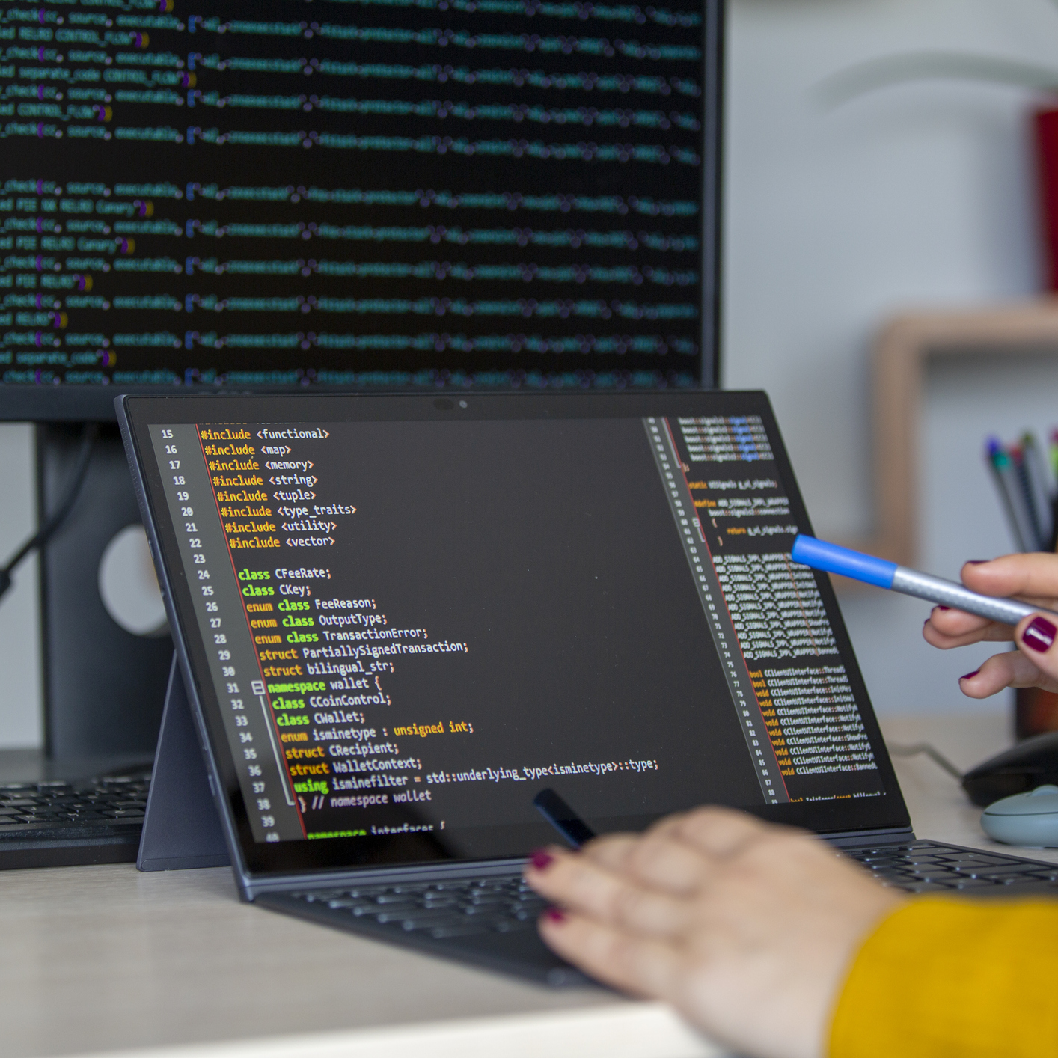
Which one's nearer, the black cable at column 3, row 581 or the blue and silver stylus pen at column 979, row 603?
the blue and silver stylus pen
